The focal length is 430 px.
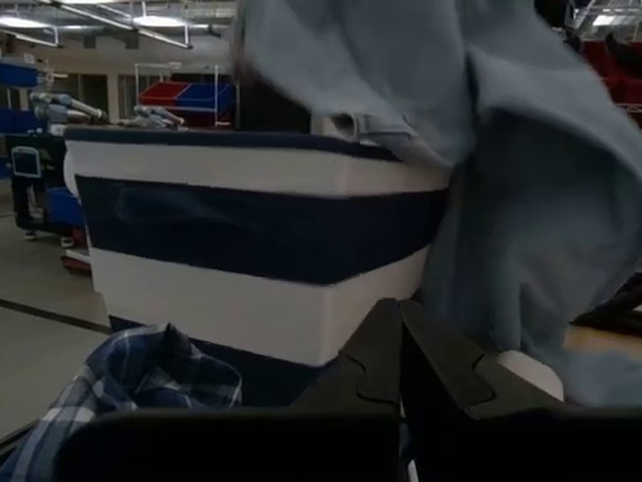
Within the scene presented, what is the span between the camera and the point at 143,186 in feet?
1.018

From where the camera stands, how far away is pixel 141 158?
31.0 centimetres

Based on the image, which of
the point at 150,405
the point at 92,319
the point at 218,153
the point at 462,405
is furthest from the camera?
the point at 92,319

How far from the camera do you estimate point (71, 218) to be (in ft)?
9.718

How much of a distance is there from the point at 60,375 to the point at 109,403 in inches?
73.97

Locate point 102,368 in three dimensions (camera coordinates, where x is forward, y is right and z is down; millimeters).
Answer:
(187, -90, 53)

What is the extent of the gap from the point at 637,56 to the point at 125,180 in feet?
6.329

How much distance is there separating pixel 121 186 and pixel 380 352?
29.5cm

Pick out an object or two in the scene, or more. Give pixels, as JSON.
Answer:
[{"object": "striped bin", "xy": [240, 268]}]

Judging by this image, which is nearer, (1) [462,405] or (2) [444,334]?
(1) [462,405]

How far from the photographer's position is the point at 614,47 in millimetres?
1565

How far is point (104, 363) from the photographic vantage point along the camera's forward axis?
0.615 ft

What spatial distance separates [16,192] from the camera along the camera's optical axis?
3385 millimetres

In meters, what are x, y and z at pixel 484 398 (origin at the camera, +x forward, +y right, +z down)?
(0.058, 0.023, 0.022)

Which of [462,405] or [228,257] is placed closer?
[462,405]

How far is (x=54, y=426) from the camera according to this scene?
17.4 centimetres

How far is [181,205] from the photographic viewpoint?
30.0cm

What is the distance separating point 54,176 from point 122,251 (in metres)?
3.335
